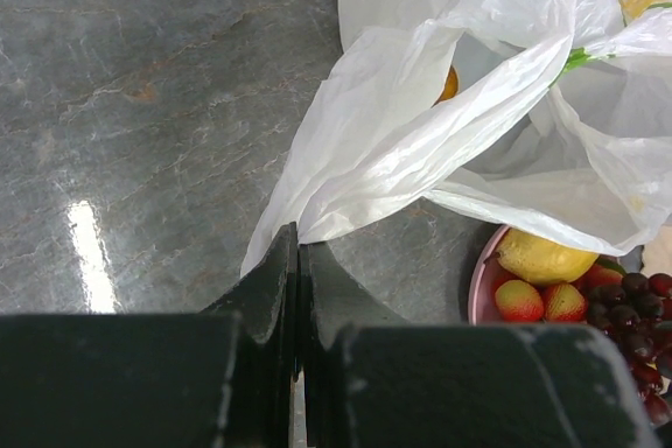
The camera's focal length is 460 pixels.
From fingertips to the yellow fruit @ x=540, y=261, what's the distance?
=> 33.3 cm in a straight line.
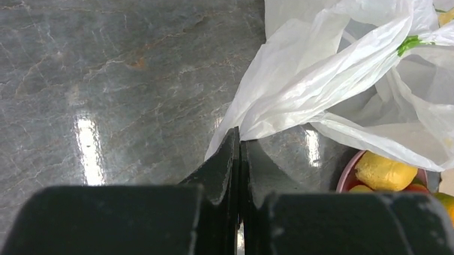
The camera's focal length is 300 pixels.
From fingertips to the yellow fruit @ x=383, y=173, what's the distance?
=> 34.2 cm in a straight line.
